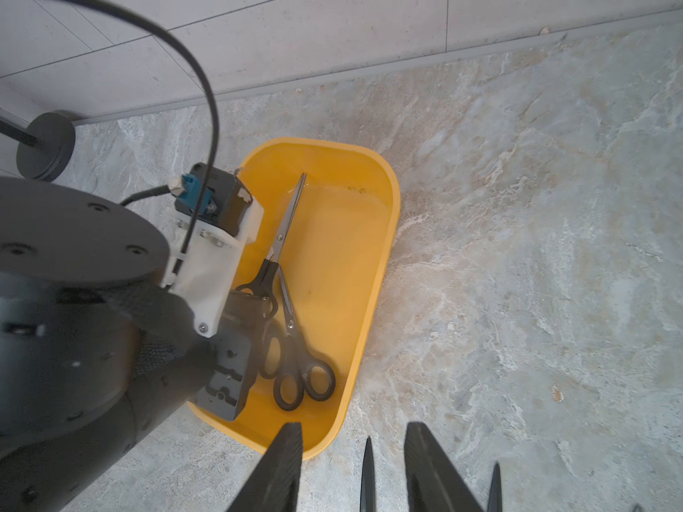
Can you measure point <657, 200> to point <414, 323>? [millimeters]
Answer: approximately 220mm
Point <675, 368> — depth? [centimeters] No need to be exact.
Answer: approximately 20cm
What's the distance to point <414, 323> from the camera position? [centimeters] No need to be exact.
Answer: approximately 27cm
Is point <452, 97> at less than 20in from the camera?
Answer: yes
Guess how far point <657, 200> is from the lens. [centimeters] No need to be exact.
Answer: approximately 23cm
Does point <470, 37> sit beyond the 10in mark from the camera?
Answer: yes
